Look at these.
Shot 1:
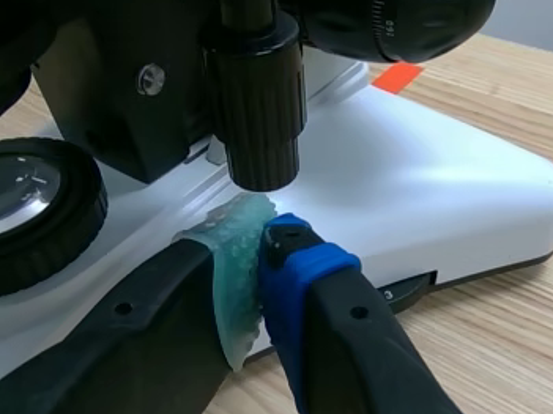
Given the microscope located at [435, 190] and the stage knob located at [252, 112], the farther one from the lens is the microscope.
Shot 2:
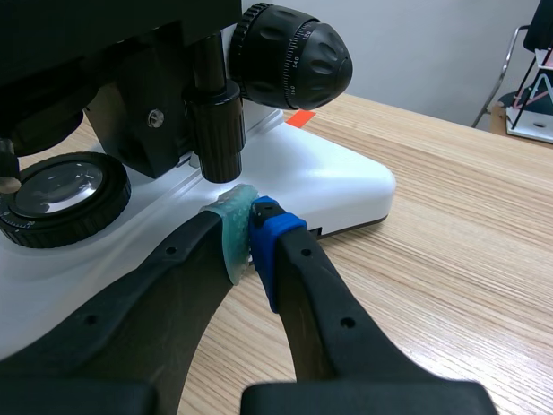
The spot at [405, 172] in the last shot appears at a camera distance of 0.321 meters.
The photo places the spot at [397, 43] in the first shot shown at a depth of 0.187 meters.
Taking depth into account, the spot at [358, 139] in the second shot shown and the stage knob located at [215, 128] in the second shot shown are 0.235 meters apart.
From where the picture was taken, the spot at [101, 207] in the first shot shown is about 0.198 meters away.
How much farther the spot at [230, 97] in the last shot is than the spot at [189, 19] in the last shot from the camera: 0.029 meters.
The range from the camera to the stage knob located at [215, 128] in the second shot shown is 0.155 meters.
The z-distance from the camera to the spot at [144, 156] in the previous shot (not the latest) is 0.204 meters.
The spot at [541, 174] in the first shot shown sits 0.243 meters from the camera.
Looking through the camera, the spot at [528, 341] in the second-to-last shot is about 0.234 meters away.
